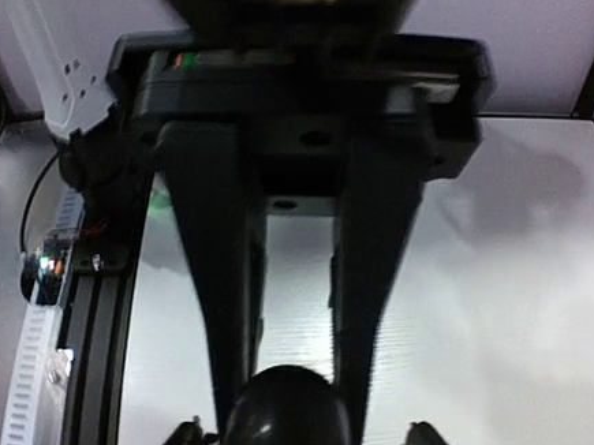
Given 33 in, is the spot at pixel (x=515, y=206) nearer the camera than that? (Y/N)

Y

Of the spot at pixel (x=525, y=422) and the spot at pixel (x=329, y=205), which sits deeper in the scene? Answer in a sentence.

Comparing how far the spot at pixel (x=525, y=422) and the spot at pixel (x=329, y=205) are from the camera, the farther is the spot at pixel (x=525, y=422).

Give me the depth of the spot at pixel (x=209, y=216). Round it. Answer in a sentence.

The spot at pixel (x=209, y=216) has a depth from the camera of 4 in.

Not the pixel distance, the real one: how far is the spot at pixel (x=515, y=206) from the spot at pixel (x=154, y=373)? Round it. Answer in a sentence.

Between the spot at pixel (x=515, y=206) and the spot at pixel (x=154, y=373), the distance is 19 in.

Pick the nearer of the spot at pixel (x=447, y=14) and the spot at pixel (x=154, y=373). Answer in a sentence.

Measured from the camera, the closer of the spot at pixel (x=447, y=14) and the spot at pixel (x=154, y=373) is the spot at pixel (x=154, y=373).

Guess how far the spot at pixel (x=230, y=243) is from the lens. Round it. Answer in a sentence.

By my estimate, the spot at pixel (x=230, y=243) is 4 in from the camera.

